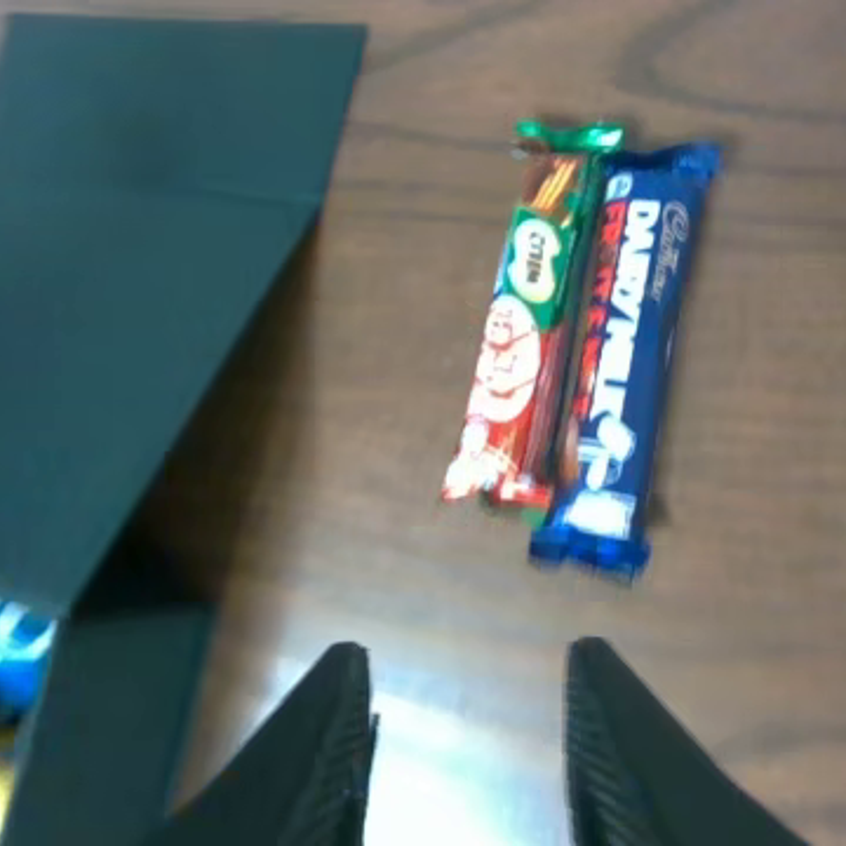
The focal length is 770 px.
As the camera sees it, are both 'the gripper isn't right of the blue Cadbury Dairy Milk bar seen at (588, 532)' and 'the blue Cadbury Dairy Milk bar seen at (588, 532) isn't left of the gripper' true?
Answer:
Yes
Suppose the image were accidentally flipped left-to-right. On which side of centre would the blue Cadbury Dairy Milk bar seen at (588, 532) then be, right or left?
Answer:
Left
